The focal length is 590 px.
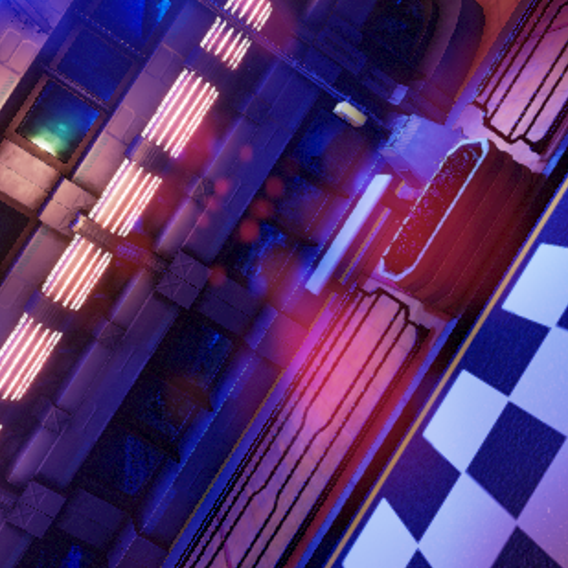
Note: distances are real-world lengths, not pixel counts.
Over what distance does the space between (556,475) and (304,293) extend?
21.1 ft

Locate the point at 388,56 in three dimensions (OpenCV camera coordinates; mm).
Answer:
(2099, -4700, 11673)

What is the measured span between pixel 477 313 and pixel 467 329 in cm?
24

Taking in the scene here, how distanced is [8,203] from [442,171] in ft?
25.4

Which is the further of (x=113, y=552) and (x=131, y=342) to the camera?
(x=113, y=552)

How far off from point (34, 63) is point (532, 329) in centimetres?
893

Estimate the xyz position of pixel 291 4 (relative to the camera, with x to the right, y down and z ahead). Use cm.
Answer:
(12, -508, 1007)

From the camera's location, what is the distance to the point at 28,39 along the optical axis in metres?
9.60

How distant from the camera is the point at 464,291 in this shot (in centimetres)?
789

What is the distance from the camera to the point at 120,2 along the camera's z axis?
10.5 metres

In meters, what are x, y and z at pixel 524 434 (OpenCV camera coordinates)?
(2.34, 1.42, 6.32)

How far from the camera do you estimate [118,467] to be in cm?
1225

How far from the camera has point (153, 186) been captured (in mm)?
9954

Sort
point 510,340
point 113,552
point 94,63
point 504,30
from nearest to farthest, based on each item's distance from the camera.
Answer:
point 510,340 < point 94,63 < point 504,30 < point 113,552

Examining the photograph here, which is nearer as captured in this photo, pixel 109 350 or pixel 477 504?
pixel 477 504

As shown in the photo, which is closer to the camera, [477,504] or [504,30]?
[477,504]

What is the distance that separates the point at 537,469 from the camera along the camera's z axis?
5.99 meters

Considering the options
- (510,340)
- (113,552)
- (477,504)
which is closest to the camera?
(477,504)

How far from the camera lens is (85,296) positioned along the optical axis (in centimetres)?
1010

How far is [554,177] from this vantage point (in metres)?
7.79

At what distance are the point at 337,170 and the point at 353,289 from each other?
4.92 m

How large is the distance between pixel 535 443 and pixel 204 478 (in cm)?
737

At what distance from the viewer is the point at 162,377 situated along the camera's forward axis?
466 inches
